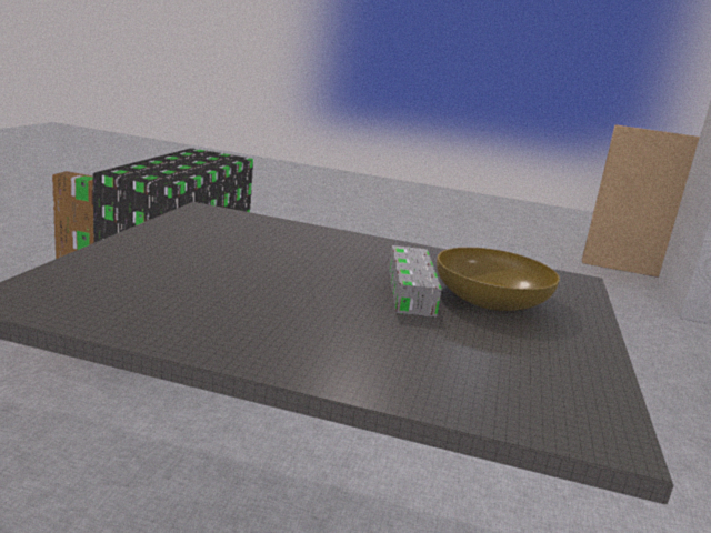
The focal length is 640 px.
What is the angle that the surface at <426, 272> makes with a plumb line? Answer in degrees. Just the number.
90
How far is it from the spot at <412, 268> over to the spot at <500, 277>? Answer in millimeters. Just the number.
221
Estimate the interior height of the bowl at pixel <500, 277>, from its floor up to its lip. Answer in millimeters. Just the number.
56
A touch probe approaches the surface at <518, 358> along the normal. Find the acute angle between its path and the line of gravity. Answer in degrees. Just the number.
0
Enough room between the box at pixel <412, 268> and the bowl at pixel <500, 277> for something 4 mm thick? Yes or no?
Yes
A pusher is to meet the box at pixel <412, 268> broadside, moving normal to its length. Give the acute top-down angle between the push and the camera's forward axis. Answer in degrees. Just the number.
90
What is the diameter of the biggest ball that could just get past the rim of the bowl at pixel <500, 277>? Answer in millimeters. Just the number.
215
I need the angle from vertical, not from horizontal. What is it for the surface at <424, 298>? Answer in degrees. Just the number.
0
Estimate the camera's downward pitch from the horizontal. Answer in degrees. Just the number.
19
